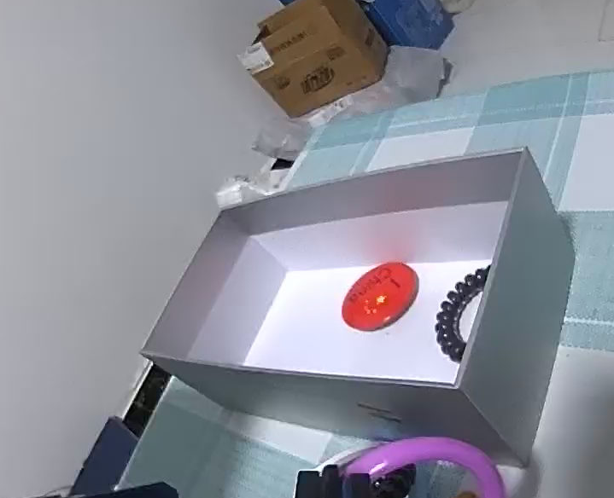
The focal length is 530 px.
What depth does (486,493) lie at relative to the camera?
4.82 inches

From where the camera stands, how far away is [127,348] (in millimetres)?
1088

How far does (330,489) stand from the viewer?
0.107 m

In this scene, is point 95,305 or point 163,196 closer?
point 95,305

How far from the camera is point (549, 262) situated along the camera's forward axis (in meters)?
0.180

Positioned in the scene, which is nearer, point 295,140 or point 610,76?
point 610,76

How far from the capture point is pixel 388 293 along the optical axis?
9.86 inches

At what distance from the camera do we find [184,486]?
0.265 m

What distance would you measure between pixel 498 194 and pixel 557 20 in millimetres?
1210

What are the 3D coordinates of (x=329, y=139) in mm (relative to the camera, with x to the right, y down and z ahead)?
(17, -87, 413)

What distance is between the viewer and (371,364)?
0.781 feet

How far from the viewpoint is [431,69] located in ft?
3.849

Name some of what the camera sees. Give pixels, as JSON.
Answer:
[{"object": "purple ring", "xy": [459, 454]}]

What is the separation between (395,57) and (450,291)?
108.1 cm

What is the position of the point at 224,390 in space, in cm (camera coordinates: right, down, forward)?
(-4.0, 6.7, 24.4)

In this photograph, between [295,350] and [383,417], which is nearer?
[383,417]

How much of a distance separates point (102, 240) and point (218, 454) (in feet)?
2.910

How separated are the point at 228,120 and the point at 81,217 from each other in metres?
0.426
